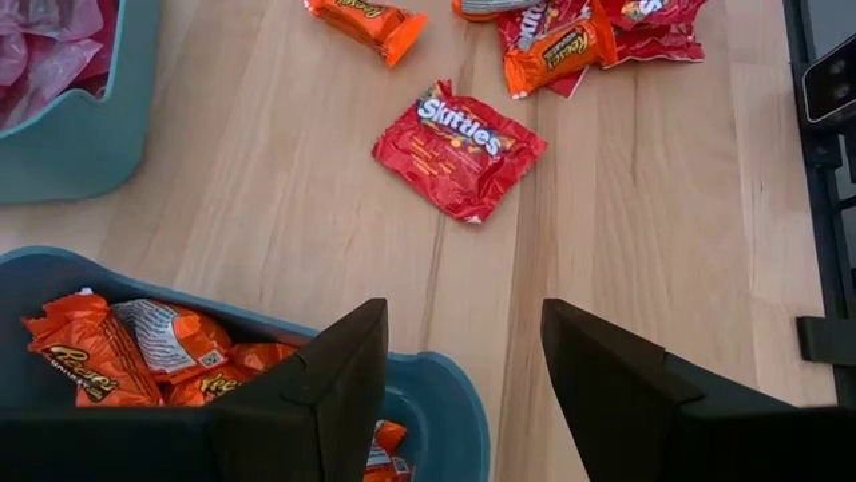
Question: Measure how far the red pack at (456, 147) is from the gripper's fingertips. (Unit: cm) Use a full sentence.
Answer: The red pack at (456, 147) is located 17.2 centimetres from the end effector's fingertips.

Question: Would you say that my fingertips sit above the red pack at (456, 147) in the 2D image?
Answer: No.

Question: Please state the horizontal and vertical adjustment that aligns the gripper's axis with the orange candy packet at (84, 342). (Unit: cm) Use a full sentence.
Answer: Aligning the claw with the orange candy packet at (84, 342) in the gripper's own frame takes 16.1 centimetres left and 4.8 centimetres down.

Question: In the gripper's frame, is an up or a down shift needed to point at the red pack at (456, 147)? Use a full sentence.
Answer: In the end effector's frame, the vertical direction toward the red pack at (456, 147) is up.

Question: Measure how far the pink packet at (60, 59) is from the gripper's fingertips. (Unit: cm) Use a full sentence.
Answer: The pink packet at (60, 59) is located 29.3 centimetres from the end effector's fingertips.

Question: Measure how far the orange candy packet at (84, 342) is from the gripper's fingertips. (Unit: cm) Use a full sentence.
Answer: The orange candy packet at (84, 342) is located 18.0 centimetres from the end effector's fingertips.

